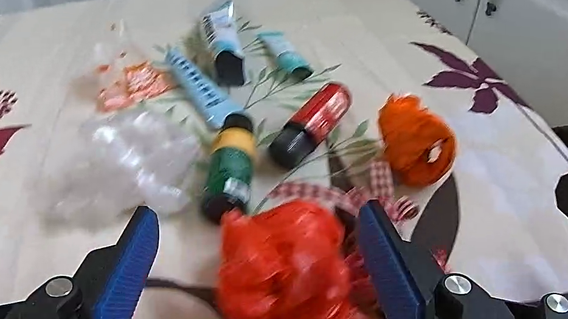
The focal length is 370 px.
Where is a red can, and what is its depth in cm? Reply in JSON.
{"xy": [313, 118], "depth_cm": 21.6}
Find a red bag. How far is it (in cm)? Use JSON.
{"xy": [301, 306], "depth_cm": 10.9}
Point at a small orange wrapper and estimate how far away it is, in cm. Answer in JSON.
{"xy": [134, 84], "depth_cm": 25.6}
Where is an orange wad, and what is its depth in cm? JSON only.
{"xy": [419, 142], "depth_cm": 18.8}
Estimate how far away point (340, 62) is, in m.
0.312
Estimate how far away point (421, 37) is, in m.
0.364
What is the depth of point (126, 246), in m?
0.094
